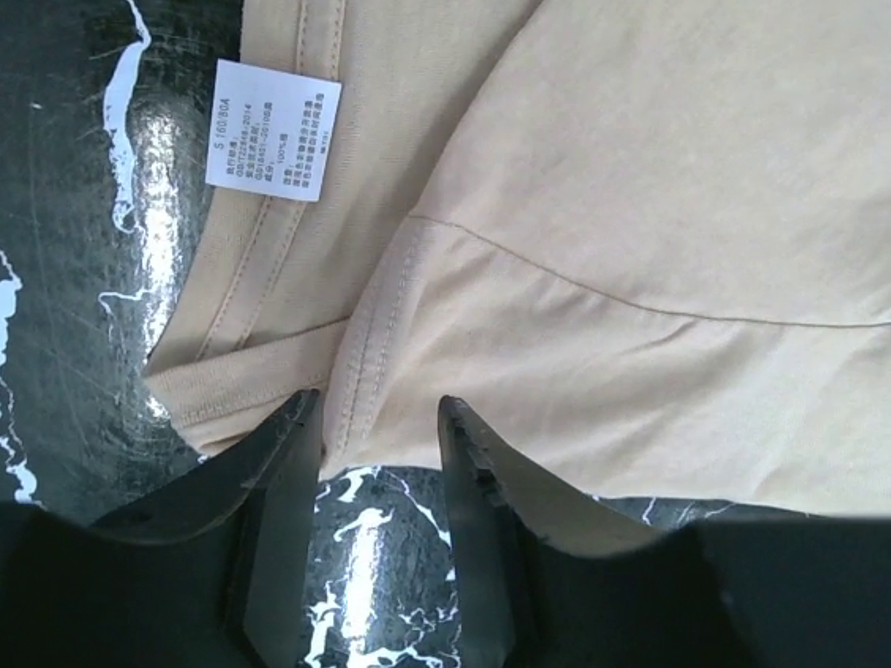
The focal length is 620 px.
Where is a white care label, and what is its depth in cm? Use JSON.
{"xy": [270, 125], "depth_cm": 15.8}
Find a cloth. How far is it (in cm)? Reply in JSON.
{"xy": [635, 262], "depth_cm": 19.9}
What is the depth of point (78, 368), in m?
0.18
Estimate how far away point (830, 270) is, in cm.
21.4
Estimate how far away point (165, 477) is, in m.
0.20
